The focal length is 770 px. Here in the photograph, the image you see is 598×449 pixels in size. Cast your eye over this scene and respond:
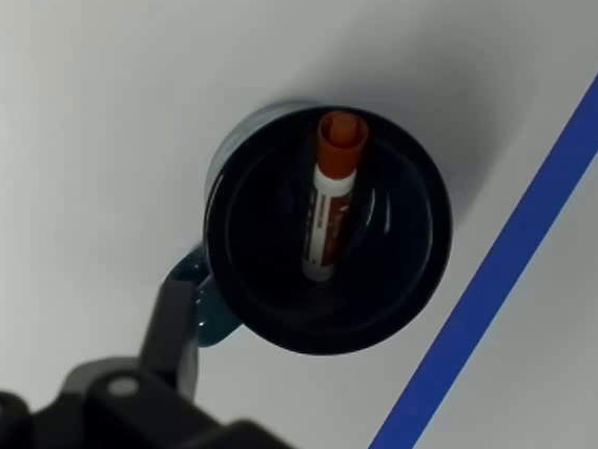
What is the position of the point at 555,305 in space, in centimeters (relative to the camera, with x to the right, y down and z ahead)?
(14.5, 4.6, 44.9)

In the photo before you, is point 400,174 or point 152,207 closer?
point 400,174

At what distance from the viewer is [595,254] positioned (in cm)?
44.6

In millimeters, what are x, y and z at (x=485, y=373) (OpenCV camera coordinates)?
(106, 86, 451)

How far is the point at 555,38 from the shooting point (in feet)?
1.356

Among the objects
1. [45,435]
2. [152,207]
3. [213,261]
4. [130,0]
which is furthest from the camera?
[152,207]

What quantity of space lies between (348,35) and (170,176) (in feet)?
0.379

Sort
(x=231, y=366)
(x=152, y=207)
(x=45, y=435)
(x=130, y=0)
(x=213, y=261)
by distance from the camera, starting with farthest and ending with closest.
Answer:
(x=231, y=366), (x=152, y=207), (x=130, y=0), (x=213, y=261), (x=45, y=435)

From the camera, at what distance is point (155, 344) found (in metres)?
0.130

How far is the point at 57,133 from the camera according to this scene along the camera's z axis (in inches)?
14.91

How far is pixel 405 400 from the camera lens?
1.461 feet

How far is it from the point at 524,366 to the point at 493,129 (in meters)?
0.140

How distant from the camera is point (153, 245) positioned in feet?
1.314

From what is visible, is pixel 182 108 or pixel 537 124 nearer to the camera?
pixel 182 108

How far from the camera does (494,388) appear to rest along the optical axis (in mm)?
454

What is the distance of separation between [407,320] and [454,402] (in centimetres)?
14.3

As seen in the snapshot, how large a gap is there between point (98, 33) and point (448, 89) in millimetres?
182

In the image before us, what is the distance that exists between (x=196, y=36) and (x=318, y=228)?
11.8cm

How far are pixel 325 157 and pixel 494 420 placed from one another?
238 millimetres

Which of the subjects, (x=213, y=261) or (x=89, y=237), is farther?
(x=89, y=237)

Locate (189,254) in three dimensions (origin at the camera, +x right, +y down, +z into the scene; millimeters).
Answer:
(-57, 16, 399)

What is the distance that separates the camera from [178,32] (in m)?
0.378

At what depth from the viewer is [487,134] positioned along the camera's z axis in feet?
1.376
